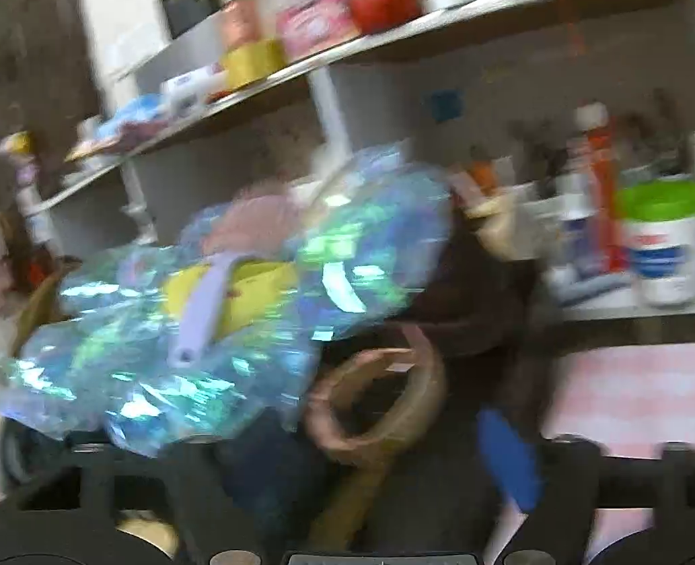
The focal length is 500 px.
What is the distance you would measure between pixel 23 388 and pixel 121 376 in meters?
0.080

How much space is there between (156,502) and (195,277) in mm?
288

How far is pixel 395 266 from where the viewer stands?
25.8 centimetres

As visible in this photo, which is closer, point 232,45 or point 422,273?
point 422,273

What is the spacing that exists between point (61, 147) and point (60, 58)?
25.8 cm

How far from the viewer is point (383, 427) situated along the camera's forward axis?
0.278 meters

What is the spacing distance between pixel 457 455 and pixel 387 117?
1.398ft

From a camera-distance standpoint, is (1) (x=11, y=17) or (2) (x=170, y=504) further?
(1) (x=11, y=17)

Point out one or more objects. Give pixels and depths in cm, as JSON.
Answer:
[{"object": "iridescent bag", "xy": [223, 321], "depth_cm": 31.3}]

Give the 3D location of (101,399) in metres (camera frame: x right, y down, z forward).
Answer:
(-0.139, 0.064, 0.254)

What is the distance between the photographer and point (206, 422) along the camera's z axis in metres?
0.217

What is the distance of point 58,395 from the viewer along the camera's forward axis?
263 mm

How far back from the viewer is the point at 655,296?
1.282 feet

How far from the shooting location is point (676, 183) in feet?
1.277

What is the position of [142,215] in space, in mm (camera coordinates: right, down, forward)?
(-319, -105, 734)

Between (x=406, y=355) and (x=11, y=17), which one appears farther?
(x=11, y=17)

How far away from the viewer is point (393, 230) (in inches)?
10.60

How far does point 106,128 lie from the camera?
0.669m
